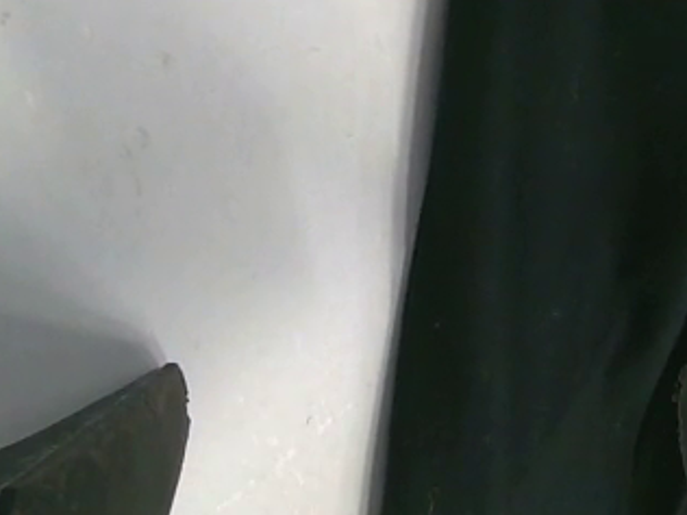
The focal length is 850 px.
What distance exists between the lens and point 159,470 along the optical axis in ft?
0.45

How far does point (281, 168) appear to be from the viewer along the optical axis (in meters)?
0.16

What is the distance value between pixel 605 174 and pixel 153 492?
0.484 ft

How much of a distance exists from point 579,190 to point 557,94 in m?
0.03

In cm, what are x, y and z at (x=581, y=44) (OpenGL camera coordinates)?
(5.7, 5.2, -20.1)

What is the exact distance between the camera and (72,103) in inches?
5.06

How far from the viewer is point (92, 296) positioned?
0.14 m

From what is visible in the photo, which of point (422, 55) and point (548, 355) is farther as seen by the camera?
point (548, 355)

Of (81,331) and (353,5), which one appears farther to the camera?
(353,5)

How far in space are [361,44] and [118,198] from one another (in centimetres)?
5.7

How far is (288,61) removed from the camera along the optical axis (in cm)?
15.4

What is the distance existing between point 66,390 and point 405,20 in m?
0.10

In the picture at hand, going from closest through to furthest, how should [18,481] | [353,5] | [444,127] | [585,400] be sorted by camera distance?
[18,481], [353,5], [444,127], [585,400]

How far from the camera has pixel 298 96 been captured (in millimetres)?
158

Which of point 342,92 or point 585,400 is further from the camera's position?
point 585,400

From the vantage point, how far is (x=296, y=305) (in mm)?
171

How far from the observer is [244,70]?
0.486 feet

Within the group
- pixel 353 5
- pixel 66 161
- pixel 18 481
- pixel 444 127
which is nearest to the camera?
pixel 18 481

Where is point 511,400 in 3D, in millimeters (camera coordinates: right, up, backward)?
(44, -38, -219)

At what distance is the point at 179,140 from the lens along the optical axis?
0.468 ft

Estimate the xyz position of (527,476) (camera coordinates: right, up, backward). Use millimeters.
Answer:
(52, -63, -236)

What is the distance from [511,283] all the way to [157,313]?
0.09 meters

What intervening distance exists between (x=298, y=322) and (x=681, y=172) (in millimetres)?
135
